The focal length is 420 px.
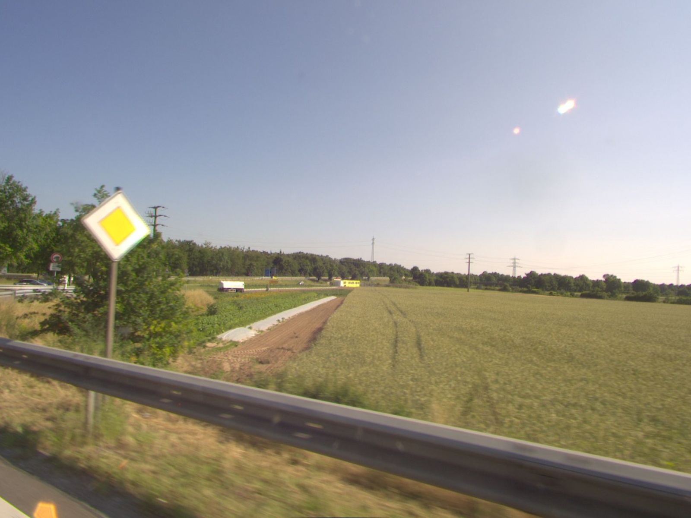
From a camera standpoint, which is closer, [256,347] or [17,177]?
[256,347]

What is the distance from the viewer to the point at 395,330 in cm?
3028

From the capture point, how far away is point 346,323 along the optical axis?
31.7 metres

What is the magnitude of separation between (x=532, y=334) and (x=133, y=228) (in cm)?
2765

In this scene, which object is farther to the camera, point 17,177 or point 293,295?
point 293,295

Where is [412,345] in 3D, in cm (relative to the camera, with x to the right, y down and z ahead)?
(378, 473, 2416)

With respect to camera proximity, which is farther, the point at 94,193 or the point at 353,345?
the point at 353,345

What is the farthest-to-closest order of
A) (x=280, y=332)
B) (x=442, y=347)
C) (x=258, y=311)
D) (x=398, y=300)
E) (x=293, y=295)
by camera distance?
1. (x=293, y=295)
2. (x=398, y=300)
3. (x=258, y=311)
4. (x=280, y=332)
5. (x=442, y=347)

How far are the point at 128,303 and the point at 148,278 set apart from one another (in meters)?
0.81

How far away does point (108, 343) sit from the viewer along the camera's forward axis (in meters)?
9.86

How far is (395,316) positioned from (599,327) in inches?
719

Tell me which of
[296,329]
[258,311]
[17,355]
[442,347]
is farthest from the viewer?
[258,311]

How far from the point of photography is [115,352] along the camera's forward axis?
9625 millimetres

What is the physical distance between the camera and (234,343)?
89.9ft

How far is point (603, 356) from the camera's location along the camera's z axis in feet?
70.7

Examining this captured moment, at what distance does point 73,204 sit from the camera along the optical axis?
12164 mm

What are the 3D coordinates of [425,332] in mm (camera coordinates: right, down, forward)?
(5499, 4881, 29308)

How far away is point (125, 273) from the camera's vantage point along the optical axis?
12786 mm

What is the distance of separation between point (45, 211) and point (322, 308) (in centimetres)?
3522

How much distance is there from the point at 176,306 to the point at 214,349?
13769 mm

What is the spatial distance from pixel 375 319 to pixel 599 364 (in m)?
18.4

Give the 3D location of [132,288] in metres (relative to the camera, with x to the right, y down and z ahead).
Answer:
(-6.27, 0.84, 12.36)

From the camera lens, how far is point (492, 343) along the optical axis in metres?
25.5
